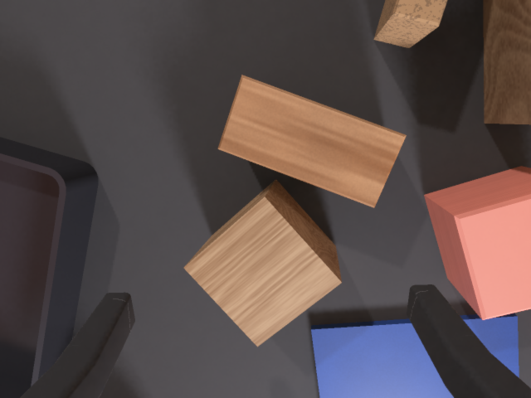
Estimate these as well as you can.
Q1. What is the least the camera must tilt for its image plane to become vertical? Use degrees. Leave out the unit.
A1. 77

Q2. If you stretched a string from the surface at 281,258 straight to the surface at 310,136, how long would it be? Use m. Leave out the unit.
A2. 0.048

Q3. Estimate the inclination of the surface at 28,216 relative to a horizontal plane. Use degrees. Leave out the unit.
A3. 0

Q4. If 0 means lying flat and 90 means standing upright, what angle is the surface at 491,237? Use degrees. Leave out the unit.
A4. 0

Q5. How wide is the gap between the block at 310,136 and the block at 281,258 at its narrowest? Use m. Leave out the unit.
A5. 0.010

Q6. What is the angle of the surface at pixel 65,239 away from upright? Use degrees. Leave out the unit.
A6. 0

